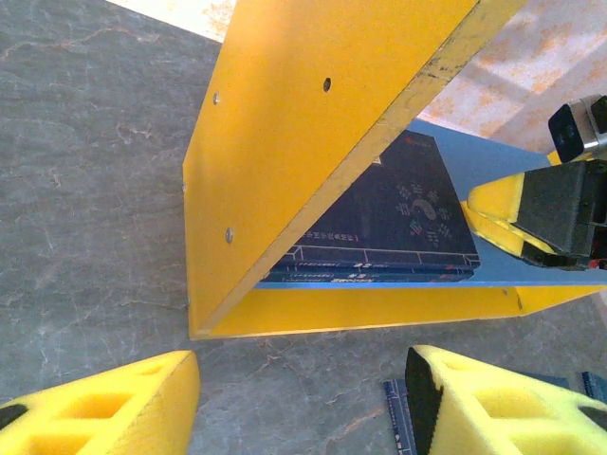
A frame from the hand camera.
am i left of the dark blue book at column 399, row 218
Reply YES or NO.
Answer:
YES
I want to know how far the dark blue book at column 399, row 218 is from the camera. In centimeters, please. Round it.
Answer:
Approximately 28 cm
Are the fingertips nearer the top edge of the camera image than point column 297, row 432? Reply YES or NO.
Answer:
YES
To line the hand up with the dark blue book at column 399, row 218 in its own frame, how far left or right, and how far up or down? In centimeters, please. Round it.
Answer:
Right by 7 cm; down by 4 cm
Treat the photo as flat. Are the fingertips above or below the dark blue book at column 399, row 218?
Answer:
Below
